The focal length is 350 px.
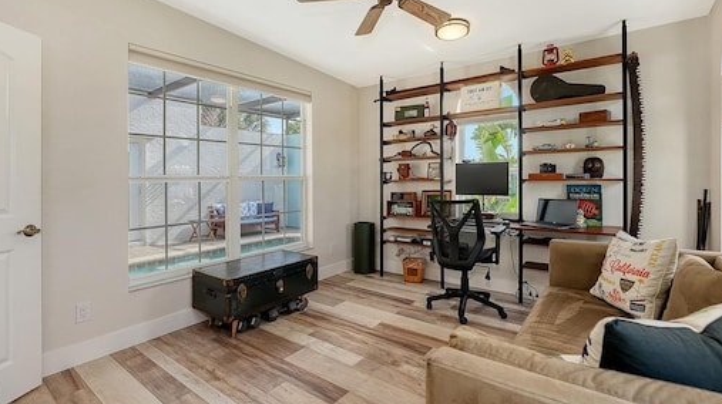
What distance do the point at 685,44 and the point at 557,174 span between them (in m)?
1.41

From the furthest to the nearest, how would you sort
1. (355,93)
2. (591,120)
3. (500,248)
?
(355,93) → (500,248) → (591,120)

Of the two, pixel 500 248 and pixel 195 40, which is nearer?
pixel 195 40

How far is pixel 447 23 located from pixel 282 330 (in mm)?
2616

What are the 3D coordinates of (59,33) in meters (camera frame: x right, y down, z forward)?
(-1.90, -1.06, 2.10)

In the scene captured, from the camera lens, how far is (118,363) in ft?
7.54

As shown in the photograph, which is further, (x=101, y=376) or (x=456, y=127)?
(x=456, y=127)

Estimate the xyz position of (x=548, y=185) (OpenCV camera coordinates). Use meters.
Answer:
(1.85, -0.17, 3.47)

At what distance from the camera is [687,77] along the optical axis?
286cm

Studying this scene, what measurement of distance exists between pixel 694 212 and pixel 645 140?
2.26 feet

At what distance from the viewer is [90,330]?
233 centimetres

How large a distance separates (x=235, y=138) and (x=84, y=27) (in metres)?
1.34

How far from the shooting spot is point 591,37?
317 cm

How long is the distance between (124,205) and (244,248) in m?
1.26

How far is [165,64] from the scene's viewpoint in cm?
267

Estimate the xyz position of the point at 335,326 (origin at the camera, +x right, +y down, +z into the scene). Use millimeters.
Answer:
(-211, 1000, 2887)

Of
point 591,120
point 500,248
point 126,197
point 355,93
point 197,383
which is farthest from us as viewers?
point 355,93

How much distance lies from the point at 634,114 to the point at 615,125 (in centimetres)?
17

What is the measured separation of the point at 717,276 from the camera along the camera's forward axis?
1493 mm

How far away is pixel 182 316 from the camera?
2.85 meters

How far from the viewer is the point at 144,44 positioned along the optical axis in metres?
2.51

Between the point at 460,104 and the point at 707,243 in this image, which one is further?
the point at 460,104

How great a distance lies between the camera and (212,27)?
115 inches
